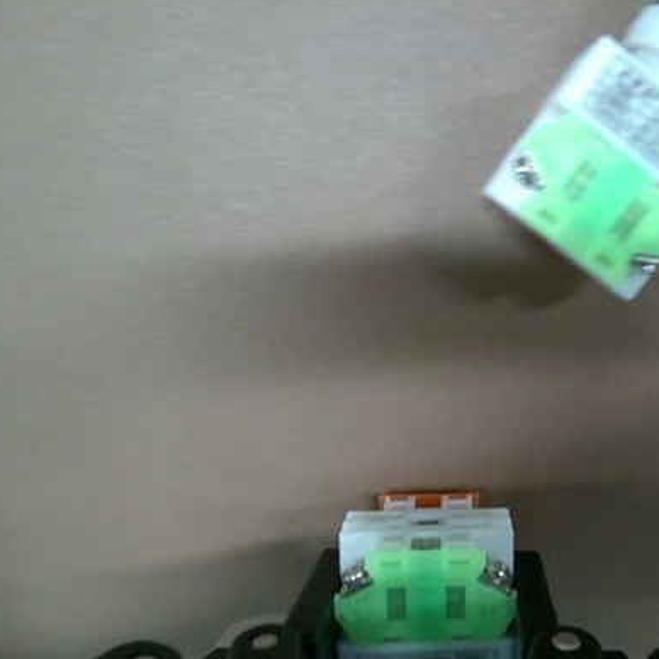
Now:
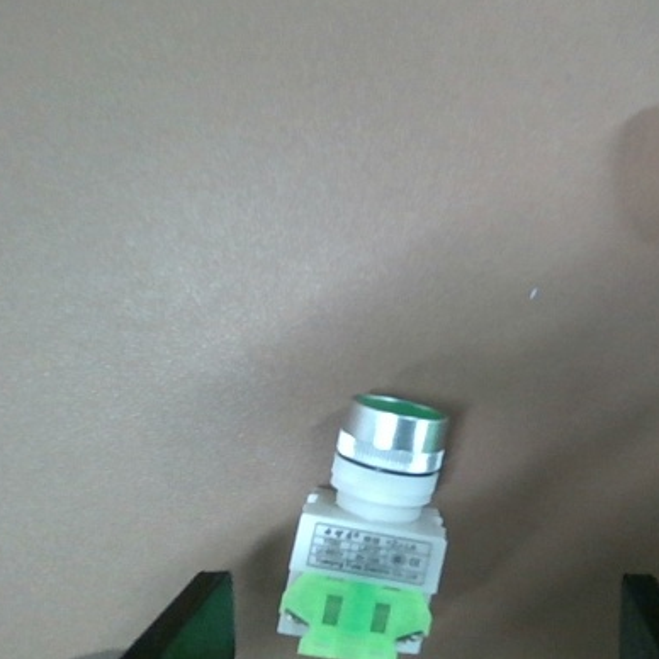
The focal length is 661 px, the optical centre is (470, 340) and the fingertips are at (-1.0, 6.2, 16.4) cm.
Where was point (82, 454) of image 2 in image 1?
out of view
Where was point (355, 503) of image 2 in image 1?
out of view
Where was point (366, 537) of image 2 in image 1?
out of view
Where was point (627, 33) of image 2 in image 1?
out of view
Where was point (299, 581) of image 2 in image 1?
[558, 123]
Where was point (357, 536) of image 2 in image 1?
[657, 98]
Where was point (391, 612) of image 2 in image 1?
[646, 218]
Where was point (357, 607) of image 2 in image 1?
[610, 192]
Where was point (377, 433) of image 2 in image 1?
out of view
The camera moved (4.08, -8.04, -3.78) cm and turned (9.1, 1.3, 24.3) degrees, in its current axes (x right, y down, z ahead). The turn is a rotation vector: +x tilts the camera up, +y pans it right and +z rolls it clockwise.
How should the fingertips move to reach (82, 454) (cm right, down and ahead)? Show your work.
In image 1: out of view, so can't triangulate
Depth by eye ≈ 17.5 cm
Right of the camera ≈ -10.4 cm
Down from the camera ≈ 3.1 cm
From the fingertips = (right, down, depth) - fingertips = (-10.4, 3.1, 17.5) - (-1.0, 6.2, 16.4) = (-9.4, -3.1, 1.1) cm
Between the fingers? no
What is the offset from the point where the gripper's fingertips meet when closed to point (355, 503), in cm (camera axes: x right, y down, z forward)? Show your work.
In image 1: out of view, so can't triangulate
Depth by eye ≈ 16.3 cm
Right of the camera = (x - centre x) * depth / focal length = (355 - 470) * 16.3 / 661 = -2.8 cm
Down from the camera = (y - centre y) * depth / focal length = (503 - 340) * 16.3 / 661 = 4.0 cm
From the fingertips = (right, down, depth) - fingertips = (-2.8, 4.0, 16.3) - (-1.0, 6.2, 16.4) = (-1.8, -2.2, -0.1) cm
Between the fingers? no
